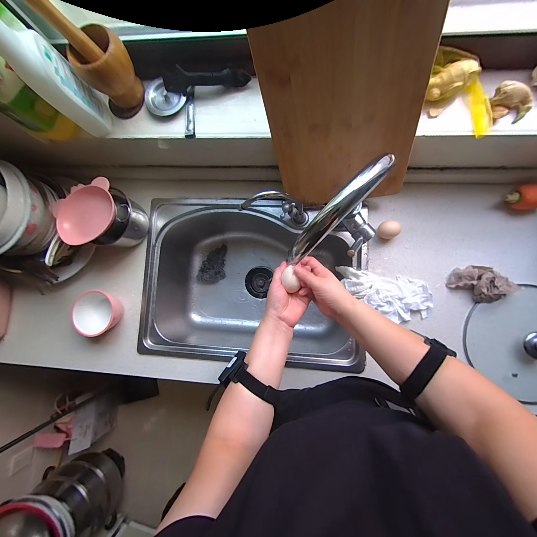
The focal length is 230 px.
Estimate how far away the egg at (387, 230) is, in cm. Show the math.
Endpoints: (376, 229), (401, 229)
Physical size ≈ 6.1 cm
Size in pixels = 401 − 376 = 25 px
Depth = focal length × physical size ÷ size in pixels = 230 × 6.1 ÷ 25 = 56.1 cm
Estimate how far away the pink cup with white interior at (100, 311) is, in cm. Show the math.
Endpoints: (71, 314), (123, 314)
Physical size ≈ 13.5 cm
Size in pixels = 123 − 71 = 52 px
Depth = focal length × physical size ÷ size in pixels = 230 × 13.5 ÷ 52 = 59.7 cm
